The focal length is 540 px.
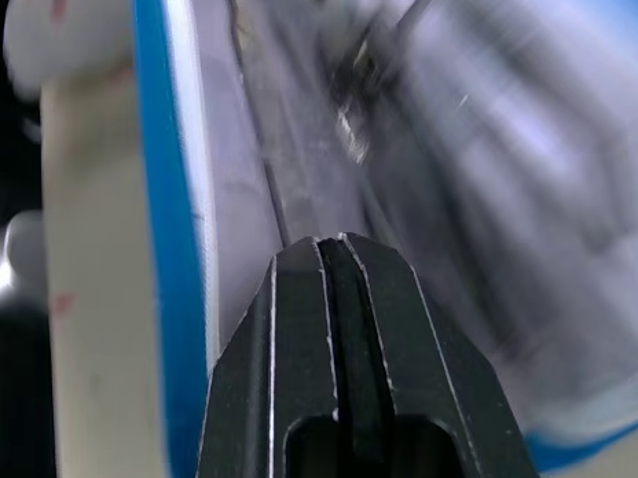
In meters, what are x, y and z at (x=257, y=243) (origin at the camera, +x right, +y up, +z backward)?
(-0.012, -0.001, -0.101)

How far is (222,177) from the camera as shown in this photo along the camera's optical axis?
0.104 metres

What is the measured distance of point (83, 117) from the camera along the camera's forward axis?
0.235 m

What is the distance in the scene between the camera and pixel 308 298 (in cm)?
6.9

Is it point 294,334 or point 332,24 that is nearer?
point 294,334

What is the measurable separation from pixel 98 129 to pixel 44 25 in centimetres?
5.1

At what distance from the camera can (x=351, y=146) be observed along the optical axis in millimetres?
154

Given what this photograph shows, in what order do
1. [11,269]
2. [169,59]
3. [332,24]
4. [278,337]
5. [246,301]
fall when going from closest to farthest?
1. [278,337]
2. [246,301]
3. [169,59]
4. [332,24]
5. [11,269]

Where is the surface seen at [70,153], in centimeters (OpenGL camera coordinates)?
(-10.8, 3.7, -22.6)

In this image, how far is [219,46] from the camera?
0.128m

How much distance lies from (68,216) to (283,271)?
0.165 metres

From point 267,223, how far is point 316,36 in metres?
0.086

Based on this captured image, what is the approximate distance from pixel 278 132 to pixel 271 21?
4.3cm

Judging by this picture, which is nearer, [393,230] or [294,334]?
[294,334]

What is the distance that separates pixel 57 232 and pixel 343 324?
175 millimetres

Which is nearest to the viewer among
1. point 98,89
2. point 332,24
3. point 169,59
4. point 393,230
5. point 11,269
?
point 169,59

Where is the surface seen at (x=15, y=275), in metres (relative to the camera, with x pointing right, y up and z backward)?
(-0.197, -0.024, -0.338)

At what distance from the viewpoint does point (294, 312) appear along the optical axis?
0.067m

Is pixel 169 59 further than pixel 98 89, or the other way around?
pixel 98 89

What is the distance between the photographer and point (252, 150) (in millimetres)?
118

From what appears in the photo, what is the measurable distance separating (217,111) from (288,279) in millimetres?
56

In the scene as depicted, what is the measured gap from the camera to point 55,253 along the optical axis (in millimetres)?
201

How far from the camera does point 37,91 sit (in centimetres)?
25.0
